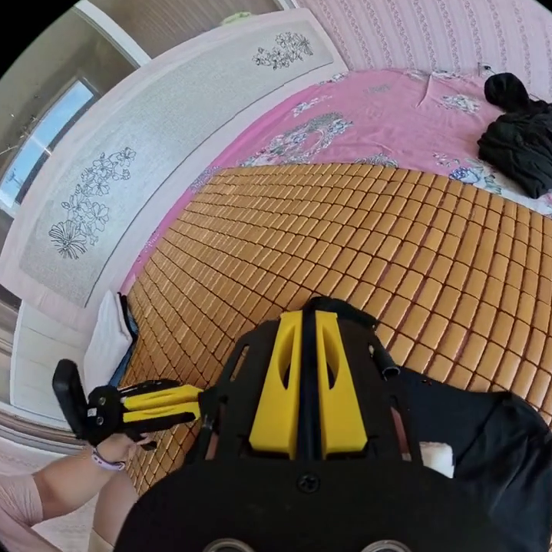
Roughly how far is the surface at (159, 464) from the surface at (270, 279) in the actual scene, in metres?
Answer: 0.386 m
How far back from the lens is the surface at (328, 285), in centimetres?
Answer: 26.6 cm
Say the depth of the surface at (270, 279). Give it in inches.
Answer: 12.6 in
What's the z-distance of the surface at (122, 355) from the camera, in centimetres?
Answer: 41.4 cm
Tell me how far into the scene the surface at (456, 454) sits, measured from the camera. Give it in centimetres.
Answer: 10.1 cm
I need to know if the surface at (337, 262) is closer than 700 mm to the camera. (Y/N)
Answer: Y
